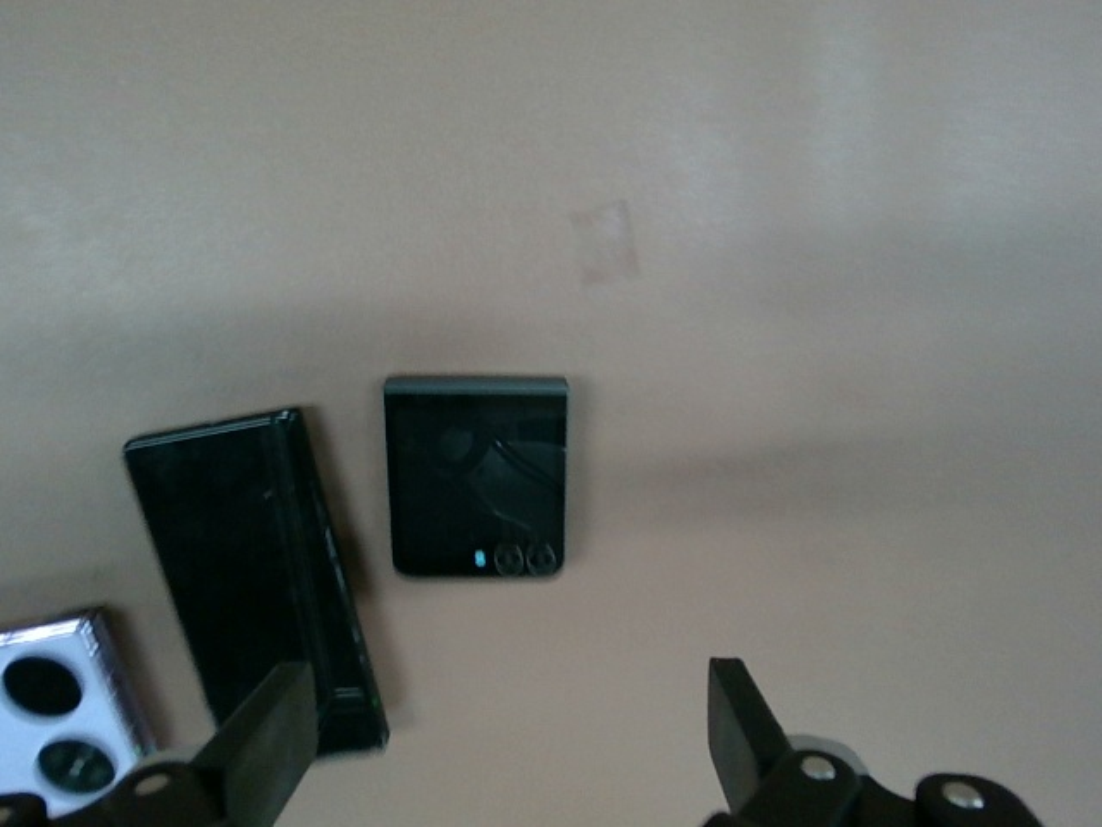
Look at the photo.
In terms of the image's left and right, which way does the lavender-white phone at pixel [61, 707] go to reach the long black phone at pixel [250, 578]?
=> Right
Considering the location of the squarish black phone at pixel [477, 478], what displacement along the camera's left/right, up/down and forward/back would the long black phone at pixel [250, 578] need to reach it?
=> 0.095 meters to the right, then 0.042 meters up, then 0.006 meters back
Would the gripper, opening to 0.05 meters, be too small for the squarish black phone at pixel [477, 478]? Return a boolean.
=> True
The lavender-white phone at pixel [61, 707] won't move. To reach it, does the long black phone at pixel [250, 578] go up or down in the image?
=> Down
